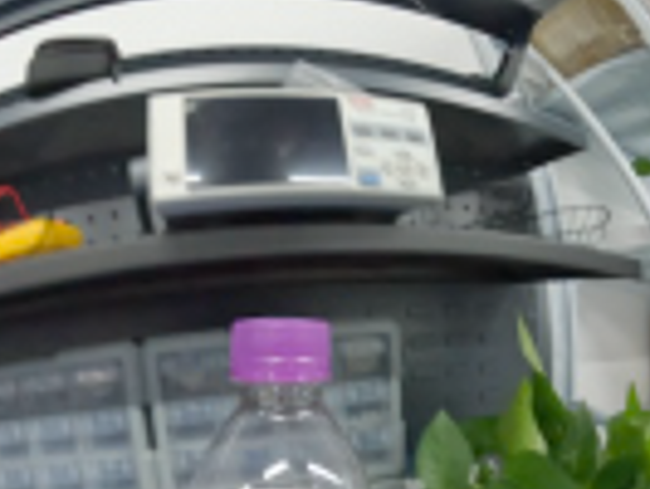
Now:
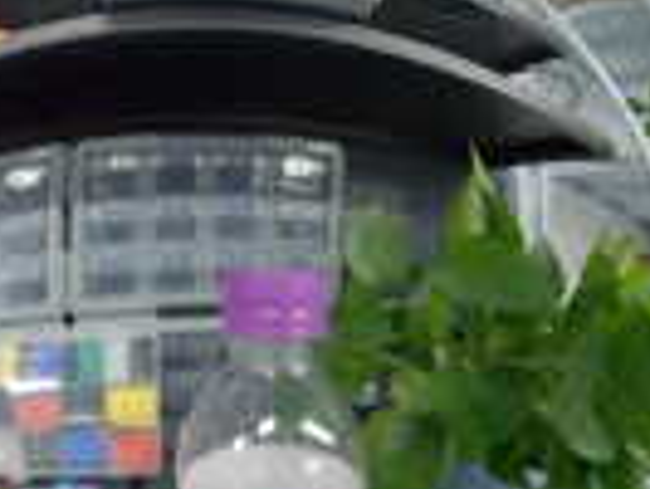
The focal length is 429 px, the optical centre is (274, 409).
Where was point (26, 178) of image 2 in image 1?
[98, 377]
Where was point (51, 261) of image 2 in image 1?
[139, 460]
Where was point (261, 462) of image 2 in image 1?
moved
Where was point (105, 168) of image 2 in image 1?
[178, 369]
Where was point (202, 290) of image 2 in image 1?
hidden
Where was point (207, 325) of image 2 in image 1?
out of view
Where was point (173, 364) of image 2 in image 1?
out of view
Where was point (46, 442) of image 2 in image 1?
out of view
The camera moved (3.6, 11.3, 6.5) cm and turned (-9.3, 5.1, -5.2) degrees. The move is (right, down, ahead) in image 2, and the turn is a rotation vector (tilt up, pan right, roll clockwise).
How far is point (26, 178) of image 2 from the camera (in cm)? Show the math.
Same point in image 1: (98, 377)
Lens distortion: too large to triangulate
Estimated depth ≈ 32.2 cm
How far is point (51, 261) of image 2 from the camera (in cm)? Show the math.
Same point in image 1: (139, 460)
Lens distortion: too large to triangulate
Estimated depth ≈ 35.9 cm
